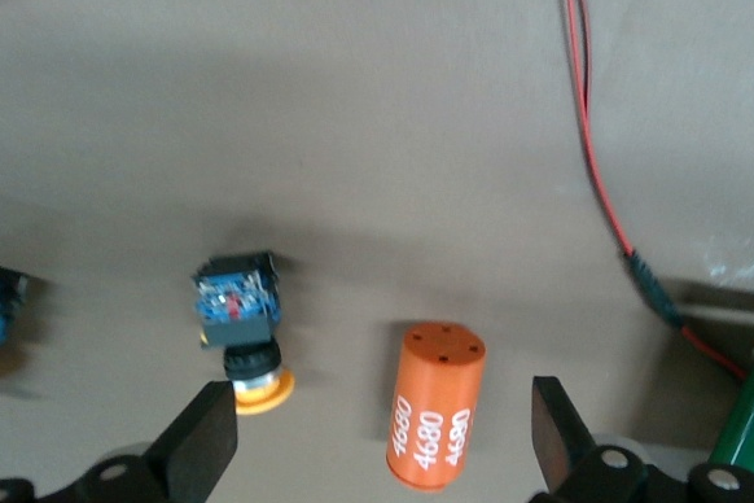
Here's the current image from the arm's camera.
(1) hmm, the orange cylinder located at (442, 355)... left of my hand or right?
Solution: right
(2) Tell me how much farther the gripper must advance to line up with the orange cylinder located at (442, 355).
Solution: 0.093 m
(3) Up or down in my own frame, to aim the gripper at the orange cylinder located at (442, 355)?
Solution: down
